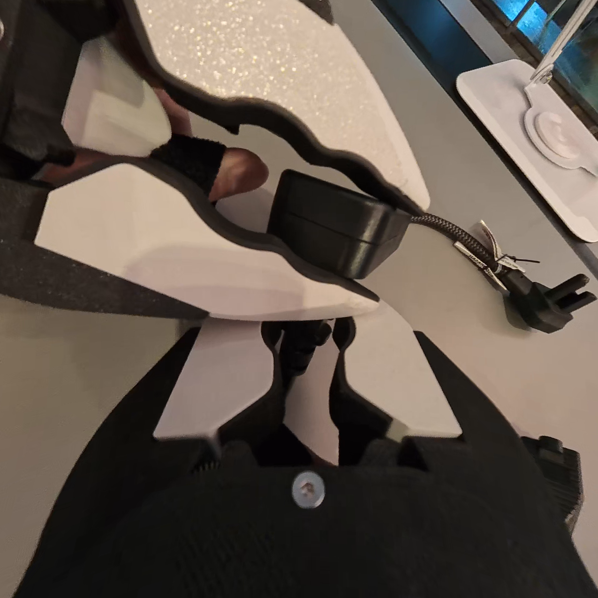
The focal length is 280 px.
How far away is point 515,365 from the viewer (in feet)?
0.659

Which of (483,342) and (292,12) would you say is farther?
(483,342)

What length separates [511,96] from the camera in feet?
1.013

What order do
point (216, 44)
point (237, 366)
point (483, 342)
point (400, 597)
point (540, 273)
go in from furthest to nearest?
point (540, 273) > point (483, 342) > point (237, 366) > point (216, 44) > point (400, 597)

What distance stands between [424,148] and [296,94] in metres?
0.235

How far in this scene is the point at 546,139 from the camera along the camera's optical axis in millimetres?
285

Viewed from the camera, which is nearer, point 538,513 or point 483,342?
point 538,513

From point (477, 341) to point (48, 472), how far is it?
0.824 feet

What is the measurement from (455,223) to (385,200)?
0.182 meters

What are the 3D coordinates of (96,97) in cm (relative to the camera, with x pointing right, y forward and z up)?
(-5.2, 7.4, 5.2)

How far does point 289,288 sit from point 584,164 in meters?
0.420

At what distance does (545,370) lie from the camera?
0.206 meters

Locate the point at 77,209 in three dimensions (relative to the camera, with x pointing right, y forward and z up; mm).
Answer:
(-49, 64, 20)

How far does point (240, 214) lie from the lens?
0.184 m

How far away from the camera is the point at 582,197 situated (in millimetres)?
282

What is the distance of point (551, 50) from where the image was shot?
27.2 centimetres

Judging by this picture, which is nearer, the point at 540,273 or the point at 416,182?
the point at 416,182

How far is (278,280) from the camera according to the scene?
0.079 metres

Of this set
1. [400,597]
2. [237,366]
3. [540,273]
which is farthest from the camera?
[540,273]

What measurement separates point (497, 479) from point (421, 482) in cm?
1.7

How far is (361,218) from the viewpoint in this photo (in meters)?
0.081

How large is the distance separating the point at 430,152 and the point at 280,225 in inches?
9.02

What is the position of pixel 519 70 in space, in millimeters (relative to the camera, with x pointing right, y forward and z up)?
(278, 334, 289)
